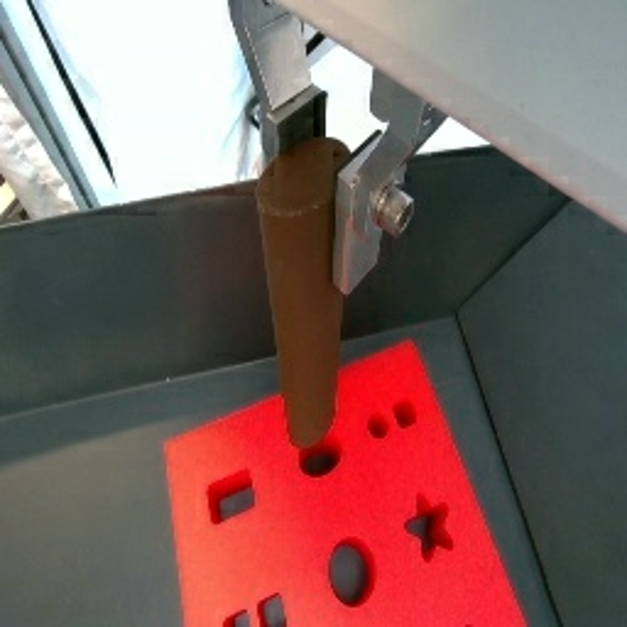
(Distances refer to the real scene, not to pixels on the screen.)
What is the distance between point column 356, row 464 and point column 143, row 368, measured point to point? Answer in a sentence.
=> Point column 356, row 464 and point column 143, row 368 are 0.217 meters apart.
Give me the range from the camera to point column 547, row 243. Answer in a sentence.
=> The camera is separated from point column 547, row 243 by 0.360 meters.
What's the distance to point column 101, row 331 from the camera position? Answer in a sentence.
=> In this image, the depth of point column 101, row 331 is roughly 0.341 meters.
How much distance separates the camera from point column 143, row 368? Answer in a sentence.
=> The range from the camera to point column 143, row 368 is 0.375 meters.
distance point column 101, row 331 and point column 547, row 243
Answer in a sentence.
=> The real-world distance between point column 101, row 331 and point column 547, row 243 is approximately 0.418 meters.
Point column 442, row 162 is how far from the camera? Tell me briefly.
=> Point column 442, row 162 sits 0.312 meters from the camera.
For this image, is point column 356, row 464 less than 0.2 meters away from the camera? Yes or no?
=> no
